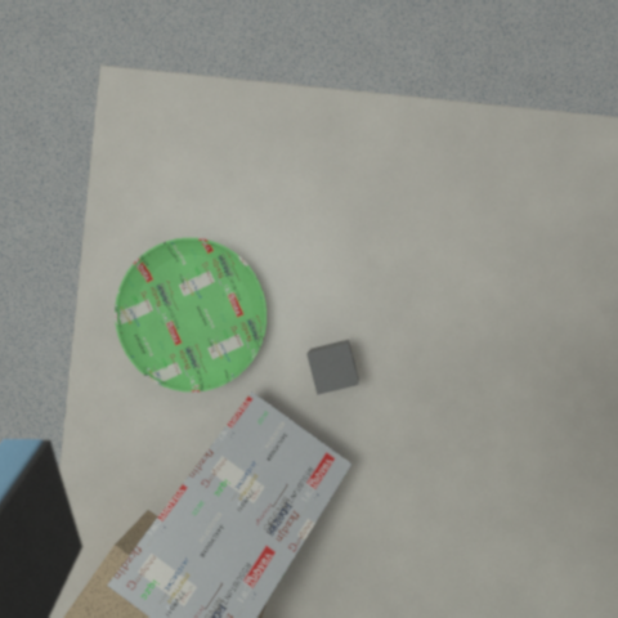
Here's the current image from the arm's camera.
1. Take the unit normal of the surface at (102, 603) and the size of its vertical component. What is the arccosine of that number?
0 degrees
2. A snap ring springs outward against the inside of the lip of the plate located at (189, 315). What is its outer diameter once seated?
5 in
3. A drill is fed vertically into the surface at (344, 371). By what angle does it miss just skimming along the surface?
90 degrees
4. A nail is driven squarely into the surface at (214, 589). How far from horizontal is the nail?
65 degrees
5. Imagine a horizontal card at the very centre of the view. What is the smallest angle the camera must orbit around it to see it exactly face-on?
6 degrees
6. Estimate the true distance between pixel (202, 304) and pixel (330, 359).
5 in
